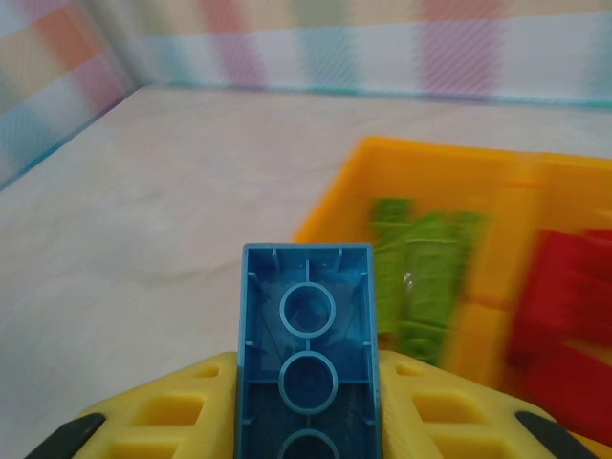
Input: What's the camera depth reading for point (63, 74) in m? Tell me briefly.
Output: Approximately 0.688 m.
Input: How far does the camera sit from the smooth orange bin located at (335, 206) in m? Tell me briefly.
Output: Estimated at 0.269 m.
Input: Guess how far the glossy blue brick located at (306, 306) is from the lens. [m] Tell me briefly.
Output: I'd estimate 0.096 m.
